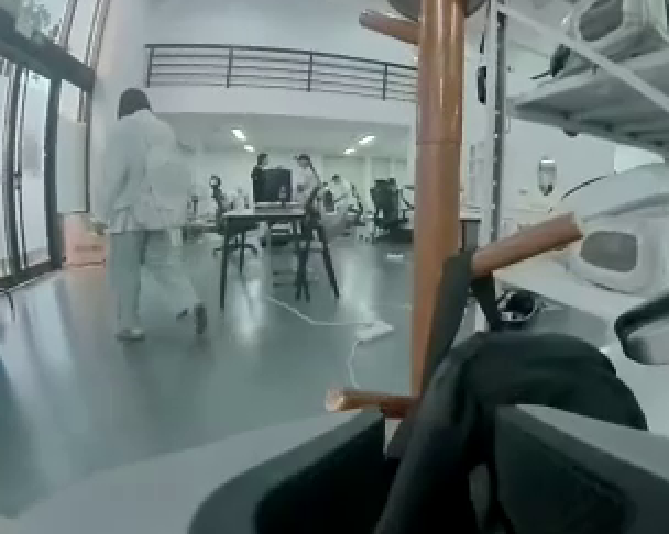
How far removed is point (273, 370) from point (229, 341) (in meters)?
0.519

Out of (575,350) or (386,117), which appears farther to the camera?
(386,117)

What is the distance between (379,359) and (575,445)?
6.059ft

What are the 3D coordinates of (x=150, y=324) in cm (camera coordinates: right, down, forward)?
(-139.4, 42.8, 252.2)

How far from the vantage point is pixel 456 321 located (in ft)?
0.640

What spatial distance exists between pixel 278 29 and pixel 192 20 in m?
1.494

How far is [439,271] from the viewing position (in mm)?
216

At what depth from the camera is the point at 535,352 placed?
0.205 m

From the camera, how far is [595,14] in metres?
0.365

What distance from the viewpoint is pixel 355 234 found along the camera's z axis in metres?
5.169

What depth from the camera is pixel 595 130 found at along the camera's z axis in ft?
2.387

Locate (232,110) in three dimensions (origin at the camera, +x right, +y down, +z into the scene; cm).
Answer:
(-184.3, -259.9, 552.1)

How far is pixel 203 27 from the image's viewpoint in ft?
16.544

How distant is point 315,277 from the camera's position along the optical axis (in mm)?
3494

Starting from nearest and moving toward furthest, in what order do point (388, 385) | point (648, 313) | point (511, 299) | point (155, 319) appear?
point (648, 313), point (388, 385), point (511, 299), point (155, 319)

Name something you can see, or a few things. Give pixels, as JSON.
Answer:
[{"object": "black strap", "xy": [428, 519]}]

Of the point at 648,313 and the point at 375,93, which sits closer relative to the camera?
the point at 648,313

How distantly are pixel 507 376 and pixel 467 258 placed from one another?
8.6 cm
